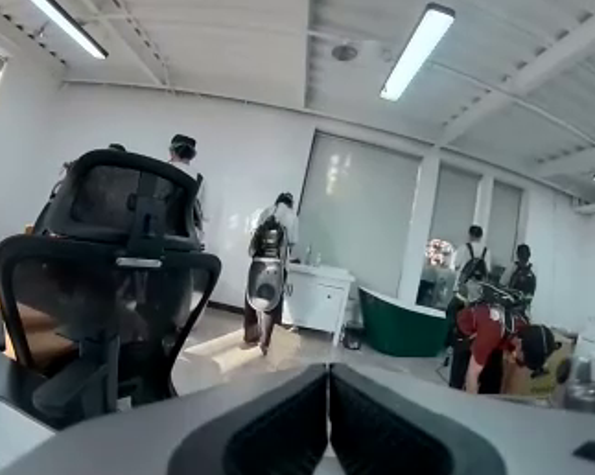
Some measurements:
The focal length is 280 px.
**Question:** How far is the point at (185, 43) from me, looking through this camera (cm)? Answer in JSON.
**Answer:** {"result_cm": 255.3}

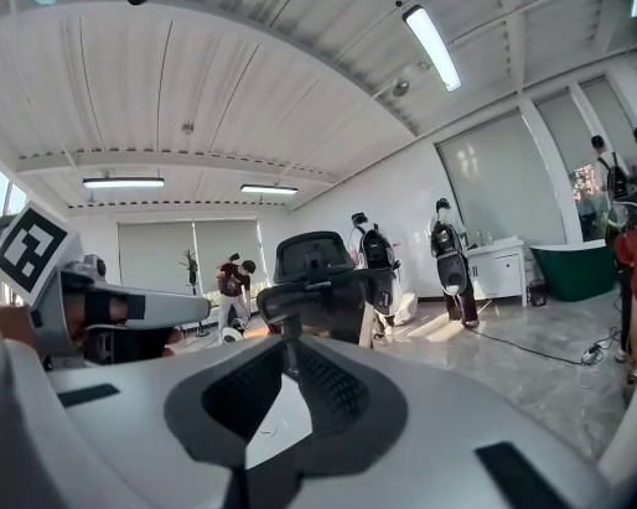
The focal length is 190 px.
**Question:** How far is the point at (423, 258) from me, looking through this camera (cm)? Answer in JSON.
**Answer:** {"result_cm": 303.1}

